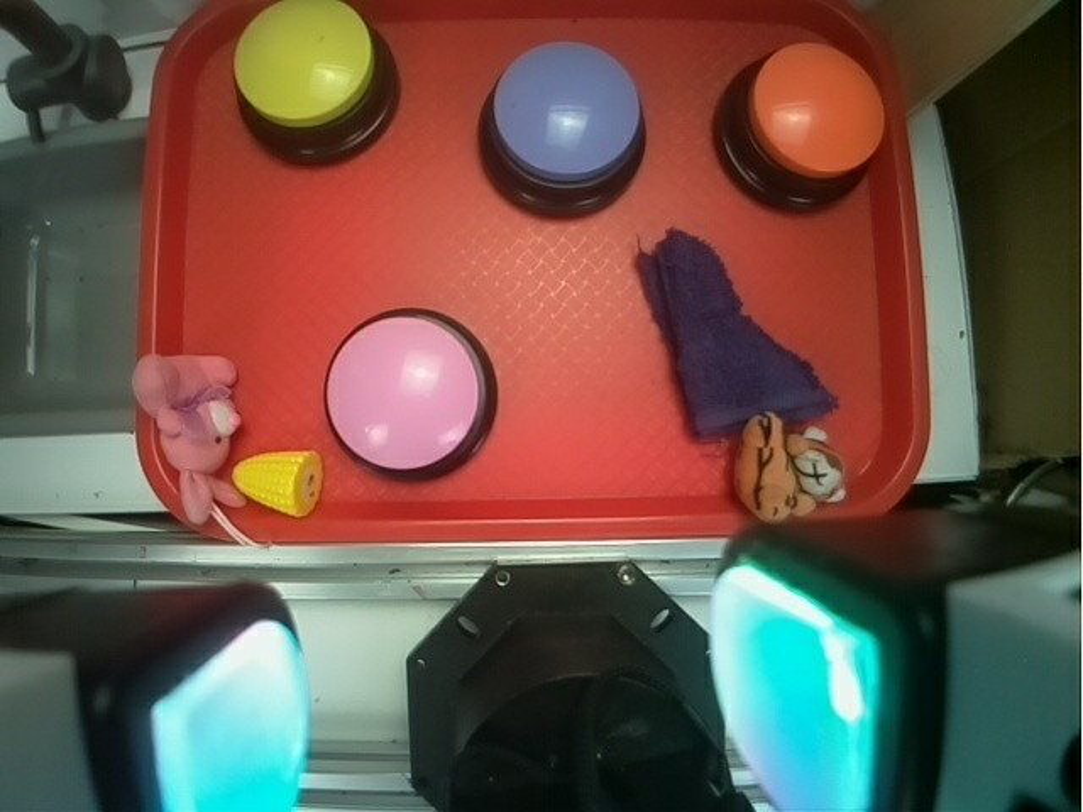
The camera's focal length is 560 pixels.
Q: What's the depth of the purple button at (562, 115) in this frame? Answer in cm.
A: 27 cm
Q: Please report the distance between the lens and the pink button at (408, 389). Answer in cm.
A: 26 cm
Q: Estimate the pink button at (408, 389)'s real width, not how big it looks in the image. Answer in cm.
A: 8 cm
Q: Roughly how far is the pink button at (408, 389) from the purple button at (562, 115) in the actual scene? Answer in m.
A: 0.15 m
